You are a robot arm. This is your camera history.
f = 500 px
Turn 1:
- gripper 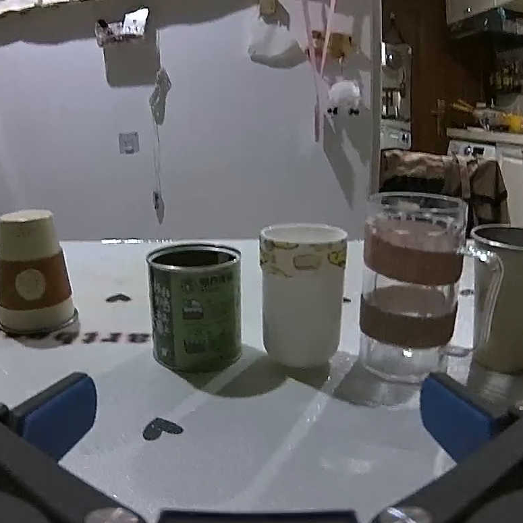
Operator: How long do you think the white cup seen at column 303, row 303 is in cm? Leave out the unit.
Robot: 10.7
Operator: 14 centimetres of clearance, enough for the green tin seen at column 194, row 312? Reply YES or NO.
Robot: YES
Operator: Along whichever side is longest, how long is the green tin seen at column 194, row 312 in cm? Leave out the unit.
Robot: 10.5
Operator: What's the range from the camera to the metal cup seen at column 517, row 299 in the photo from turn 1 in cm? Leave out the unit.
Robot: 31.9
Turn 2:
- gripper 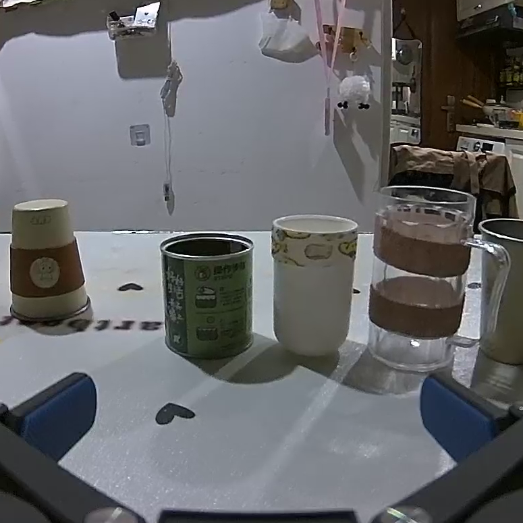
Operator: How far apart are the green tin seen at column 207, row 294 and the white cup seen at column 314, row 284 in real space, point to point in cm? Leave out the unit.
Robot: 7.7
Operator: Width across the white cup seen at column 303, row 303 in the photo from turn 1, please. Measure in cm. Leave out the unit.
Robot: 5.8
